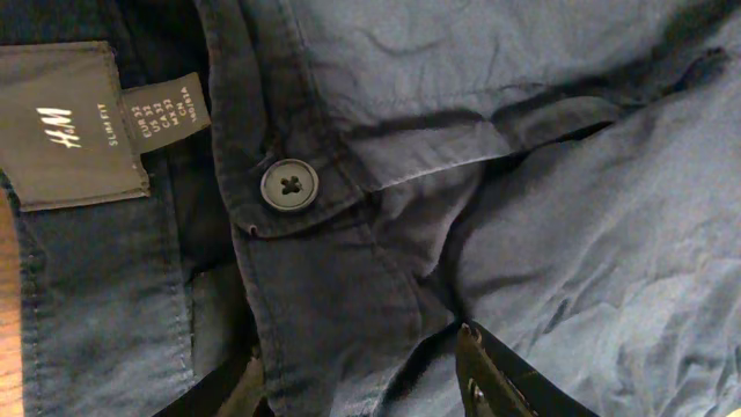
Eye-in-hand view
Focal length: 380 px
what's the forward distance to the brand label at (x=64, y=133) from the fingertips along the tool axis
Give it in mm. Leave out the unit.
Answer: 19
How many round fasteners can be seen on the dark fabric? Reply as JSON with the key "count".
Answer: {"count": 1}
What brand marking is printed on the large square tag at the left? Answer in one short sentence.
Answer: The tag is marked with the H&M logo.
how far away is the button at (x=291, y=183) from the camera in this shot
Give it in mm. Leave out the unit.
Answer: 109
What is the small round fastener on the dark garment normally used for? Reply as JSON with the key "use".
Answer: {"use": "fastening clothing closed"}
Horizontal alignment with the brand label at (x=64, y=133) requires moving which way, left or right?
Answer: left
